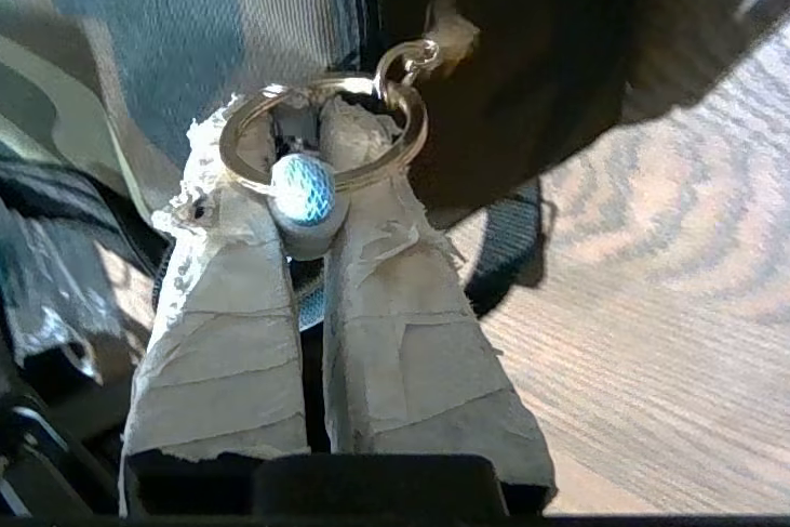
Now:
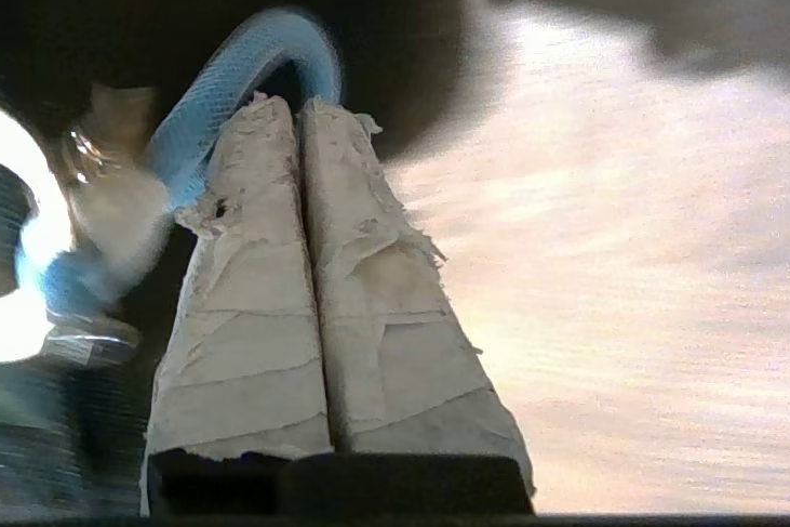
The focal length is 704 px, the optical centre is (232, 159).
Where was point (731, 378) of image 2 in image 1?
[772, 449]
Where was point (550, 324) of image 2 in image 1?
[617, 350]
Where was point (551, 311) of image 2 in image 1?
[621, 338]
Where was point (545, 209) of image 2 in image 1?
[636, 243]
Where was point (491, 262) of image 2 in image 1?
[577, 278]
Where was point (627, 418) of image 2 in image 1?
[666, 459]
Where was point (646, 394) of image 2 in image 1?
[689, 442]
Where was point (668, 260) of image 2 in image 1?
[737, 319]
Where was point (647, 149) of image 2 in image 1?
[741, 213]
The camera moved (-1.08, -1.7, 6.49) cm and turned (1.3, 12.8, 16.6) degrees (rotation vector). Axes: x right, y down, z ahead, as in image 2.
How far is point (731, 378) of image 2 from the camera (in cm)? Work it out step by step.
Match in image 1: (772, 449)
Lens distortion: too large to triangulate
Depth ≈ 27.2 cm
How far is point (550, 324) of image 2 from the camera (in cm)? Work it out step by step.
Match in image 1: (617, 350)
Lens distortion: small
Without the rotation = (617, 350) rotated by (-1.3, -12.8, -16.6) degrees = (471, 262)
Disparity in x = 471 − 550 = -79 px
Pixels from centre = 471 − 232 = 239 px
Depth = (focal length × move right − pixels from centre × move ahead) / disparity = (704 × (-1.08) − 239 × 6.49) / (-79) = (-760.32 − 1551.11) / (-79) = -2311.43 / (-79) = 29.3 cm
